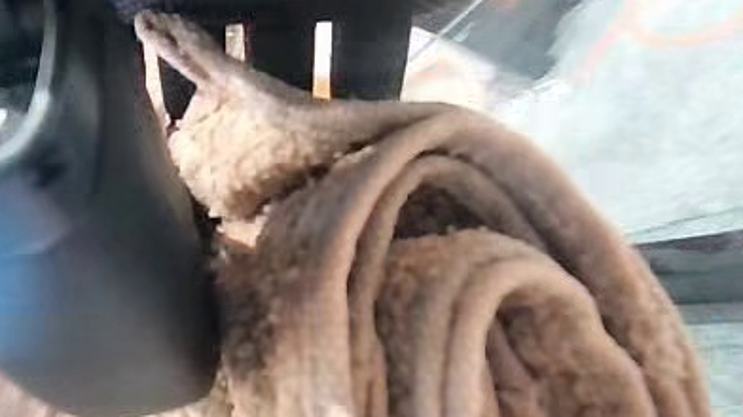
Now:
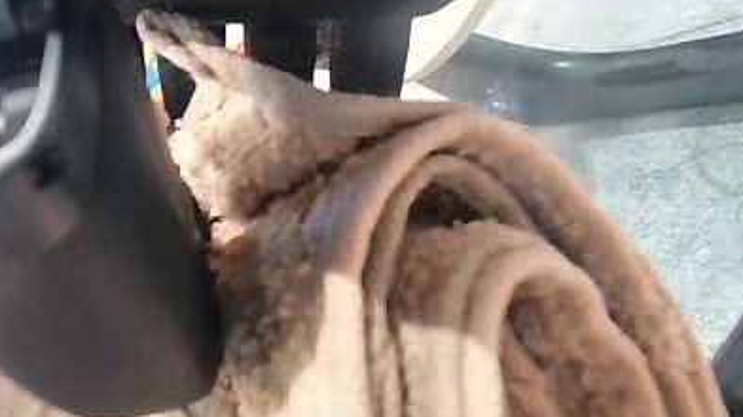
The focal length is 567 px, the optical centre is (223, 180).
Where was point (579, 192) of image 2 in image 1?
moved
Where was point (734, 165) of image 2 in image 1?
[732, 368]
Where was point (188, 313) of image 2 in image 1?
on the gripper
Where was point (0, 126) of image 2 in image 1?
moved
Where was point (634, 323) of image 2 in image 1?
on the gripper
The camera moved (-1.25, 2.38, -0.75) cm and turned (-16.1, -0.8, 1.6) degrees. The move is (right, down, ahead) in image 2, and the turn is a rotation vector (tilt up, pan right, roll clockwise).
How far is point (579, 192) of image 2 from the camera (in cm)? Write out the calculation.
Same point in image 1: it moved, so can't triangulate
Depth by eye ≈ 8.0 cm
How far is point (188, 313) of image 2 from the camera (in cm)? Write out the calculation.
Same point in image 1: it moves with the camera, so can't triangulate
Depth by eye ≈ 6.9 cm
